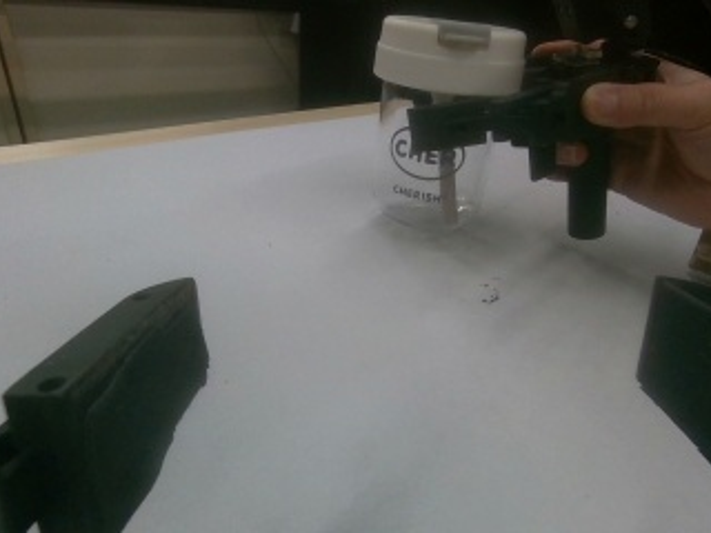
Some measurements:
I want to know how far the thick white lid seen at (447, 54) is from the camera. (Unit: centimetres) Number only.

23.9

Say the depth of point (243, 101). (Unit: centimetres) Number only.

177.0

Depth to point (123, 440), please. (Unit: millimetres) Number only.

67

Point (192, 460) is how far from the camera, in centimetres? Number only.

15.7

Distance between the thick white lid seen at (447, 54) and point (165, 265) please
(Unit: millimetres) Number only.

180

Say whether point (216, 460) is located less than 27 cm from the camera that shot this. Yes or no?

Yes.

